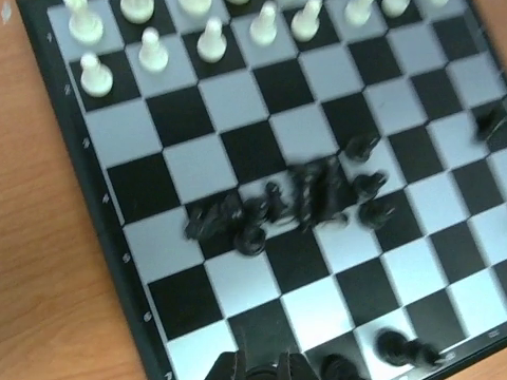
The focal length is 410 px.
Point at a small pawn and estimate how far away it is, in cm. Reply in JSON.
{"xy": [304, 23], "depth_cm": 24.1}
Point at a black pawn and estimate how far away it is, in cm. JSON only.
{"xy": [340, 375], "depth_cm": 20.6}
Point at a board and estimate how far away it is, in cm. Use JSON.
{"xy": [452, 274], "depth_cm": 24.0}
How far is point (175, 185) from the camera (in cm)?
22.0
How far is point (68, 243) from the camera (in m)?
0.22
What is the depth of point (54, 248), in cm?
21.9
